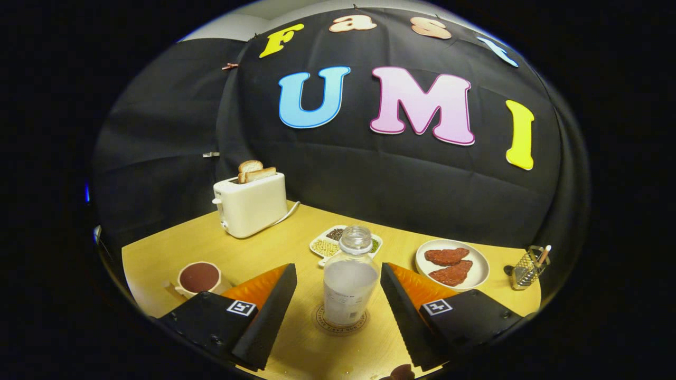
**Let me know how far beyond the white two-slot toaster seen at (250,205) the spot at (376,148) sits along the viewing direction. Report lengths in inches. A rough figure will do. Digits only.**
5

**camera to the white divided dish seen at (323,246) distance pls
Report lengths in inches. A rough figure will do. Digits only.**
16

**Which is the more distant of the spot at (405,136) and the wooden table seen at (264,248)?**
spot at (405,136)

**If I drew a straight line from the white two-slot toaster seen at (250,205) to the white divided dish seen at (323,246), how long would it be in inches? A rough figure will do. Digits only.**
9

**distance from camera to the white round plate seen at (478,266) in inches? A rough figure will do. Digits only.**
12

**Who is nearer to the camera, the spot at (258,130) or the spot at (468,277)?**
spot at (468,277)

